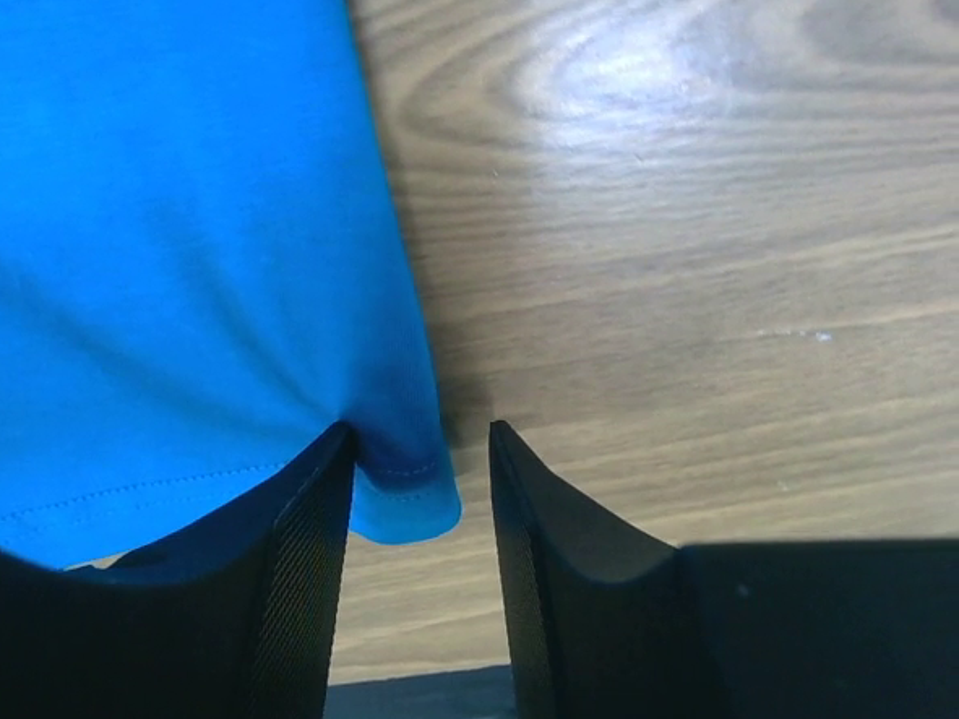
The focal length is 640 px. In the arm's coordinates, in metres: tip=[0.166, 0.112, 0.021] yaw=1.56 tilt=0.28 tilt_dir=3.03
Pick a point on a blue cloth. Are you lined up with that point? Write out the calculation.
Blue cloth: pixel (167, 286)
Going straight down, the gripper lands at: (420, 427)
Error right in the picture ≈ -0.051 m
Error up in the picture ≈ 0.037 m
Picture right, in the arm's axes = (cos(yaw), sin(yaw)) = (cos(1.56), sin(1.56)) = (0.011, 1.000)
Picture up, in the arm's axes = (-sin(yaw), cos(yaw)) = (-1.000, 0.011)
Move = error right × picture right + error up × picture up = -0.051 × (0.011, 1.000) + 0.037 × (-1.000, 0.011) = (-0.038, -0.051) m
Goal = tip + move = (0.166, 0.112) + (-0.038, -0.051) = (0.128, 0.061) m
Distance to move = √((-0.038)² + (-0.051)²) = 0.064 m
Lined up (within 0.02 m)? 0.064 ≥ 0.02, so no
